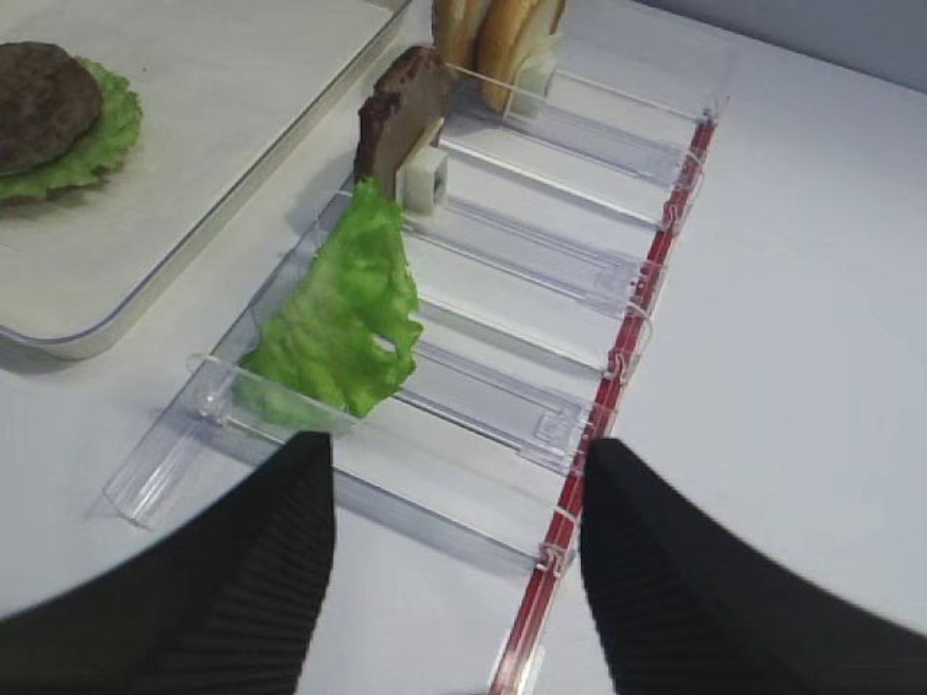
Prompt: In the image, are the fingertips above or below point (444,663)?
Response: Above

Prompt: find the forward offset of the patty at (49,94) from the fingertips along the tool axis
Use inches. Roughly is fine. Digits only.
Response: 12

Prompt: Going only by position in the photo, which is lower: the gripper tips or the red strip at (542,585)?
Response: The red strip at (542,585)

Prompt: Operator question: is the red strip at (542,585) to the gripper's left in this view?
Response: No

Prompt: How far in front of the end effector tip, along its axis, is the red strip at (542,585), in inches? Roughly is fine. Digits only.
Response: 5

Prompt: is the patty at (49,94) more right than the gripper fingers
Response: No

